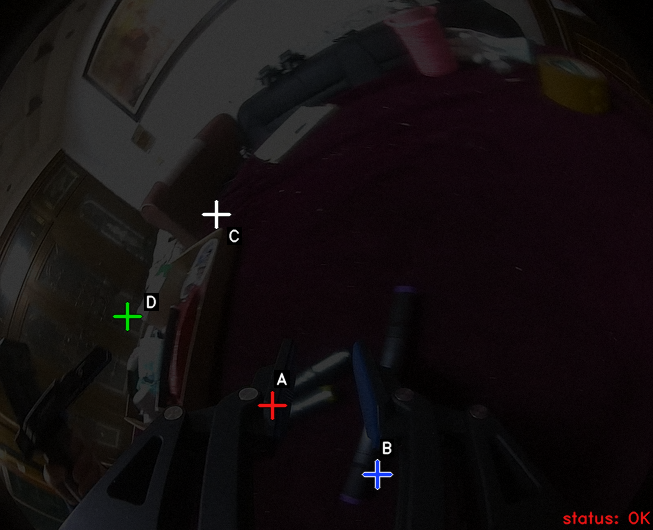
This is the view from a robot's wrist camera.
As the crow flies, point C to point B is 21.8 in.
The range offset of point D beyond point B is 88.7 in.
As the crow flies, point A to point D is 131.2 in.
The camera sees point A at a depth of 2.9 in.
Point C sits 20.4 in from the camera.
